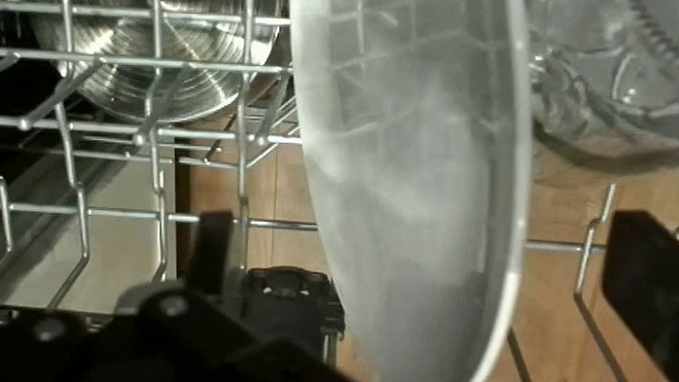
- the point at <23, 354> depth from viewpoint: 101 mm
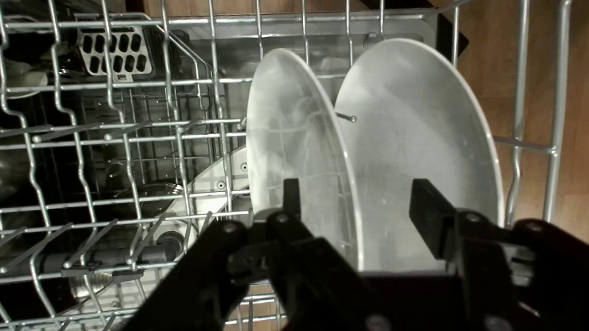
- the point at <430, 118> depth from viewpoint: 203 mm
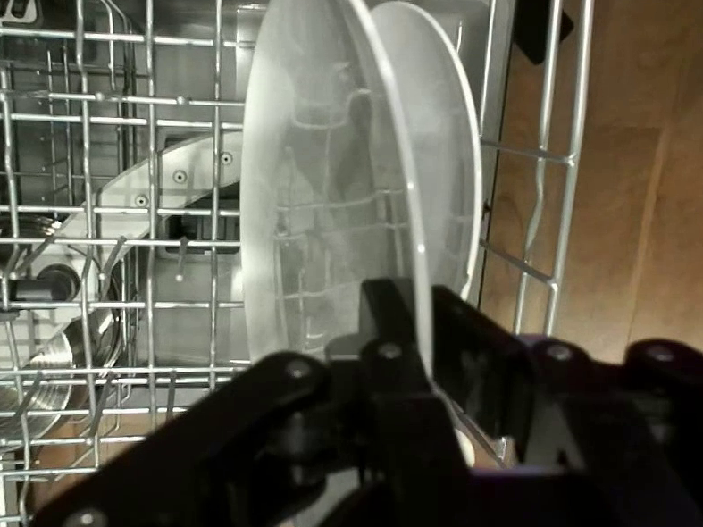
- the plate at <316, 180> depth from viewpoint: 235 mm
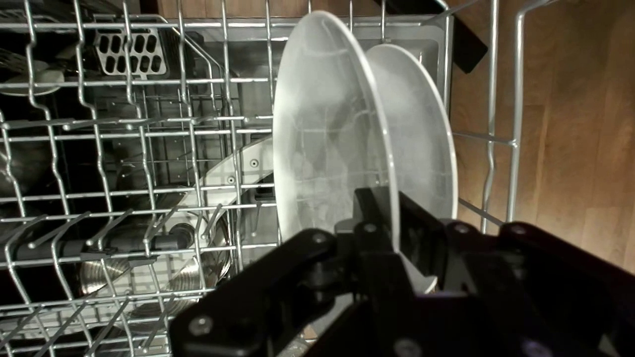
- the point at <379, 308> depth from viewpoint: 83 mm
